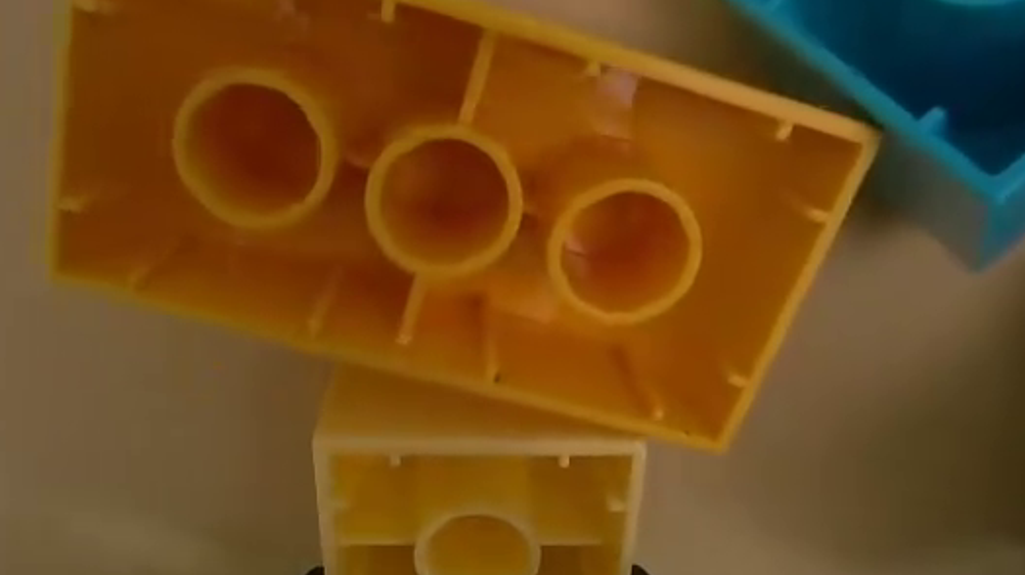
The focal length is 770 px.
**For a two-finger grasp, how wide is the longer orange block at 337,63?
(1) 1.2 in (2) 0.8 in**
(1) 1.2 in

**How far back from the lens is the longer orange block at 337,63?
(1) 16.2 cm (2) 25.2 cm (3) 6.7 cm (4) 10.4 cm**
(3) 6.7 cm

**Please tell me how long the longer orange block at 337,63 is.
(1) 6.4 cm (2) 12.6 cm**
(1) 6.4 cm

